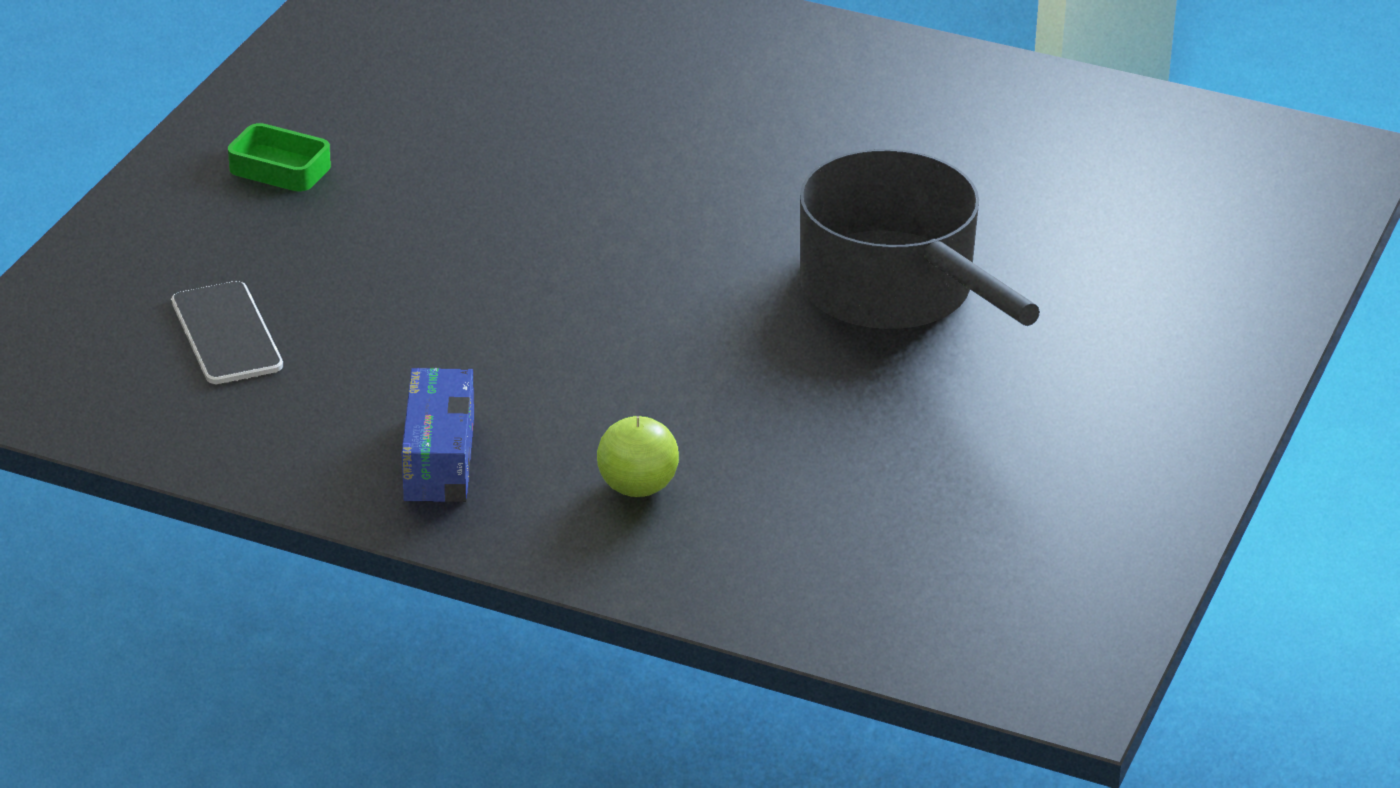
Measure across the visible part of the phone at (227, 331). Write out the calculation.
Actual span ≈ 7.4 cm
Endpoints: (192, 348), (260, 317)
Span in the image = √((260 - 192)² + (348 - 317)²) = 75 px
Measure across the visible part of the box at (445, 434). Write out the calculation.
Actual span ≈ 5.9 cm
Endpoints: (404, 434), (471, 435)
Span in the image = √((471 - 404)² + (435 - 434)²) = 67 px
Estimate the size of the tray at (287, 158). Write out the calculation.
Actual span ≈ 10.5 cm
Endpoints: (230, 144), (327, 169)
Span in the image = √((327 - 230)² + (169 - 144)²) = 100 px
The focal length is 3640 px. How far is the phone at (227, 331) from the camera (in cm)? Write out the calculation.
Distance = focal length · actual span / span in the image = 3640 · 7.4 / 75 = 359.1 cm
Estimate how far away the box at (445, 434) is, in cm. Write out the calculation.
Distance = focal length · actual span / span in the image = 3640 · 5.9 / 67 = 320.5 cm
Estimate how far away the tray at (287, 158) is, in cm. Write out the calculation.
Distance = focal length · actual span / span in the image = 3640 · 10.5 / 100 = 382.2 cm
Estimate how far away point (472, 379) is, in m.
3.290
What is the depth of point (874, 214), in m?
3.560
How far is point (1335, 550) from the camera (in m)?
4.270
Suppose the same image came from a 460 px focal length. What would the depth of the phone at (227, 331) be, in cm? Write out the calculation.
Distance = focal length · actual span / span in the image = 460 · 7.4 / 75 = 45.4 cm
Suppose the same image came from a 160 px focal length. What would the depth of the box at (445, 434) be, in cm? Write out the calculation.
Distance = focal length · actual span / span in the image = 160 · 5.9 / 67 = 14.1 cm
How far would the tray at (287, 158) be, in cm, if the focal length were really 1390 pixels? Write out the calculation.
Distance = focal length · actual span / span in the image = 1390 · 10.5 / 100 = 145.9 cm
